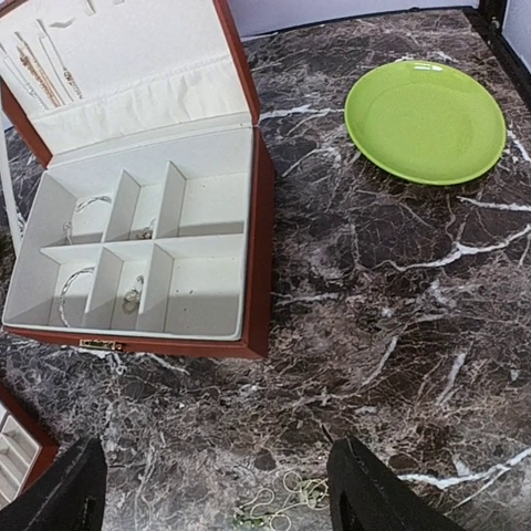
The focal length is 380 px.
In a 1x2 grid whose cells are indexed by decreasing x, which cell contains the lime-green plate located at (420, 118), column 1 or column 0?
column 0
To fix the centring error on the lime-green plate located at (420, 118), should the camera be rotated left or right?
right
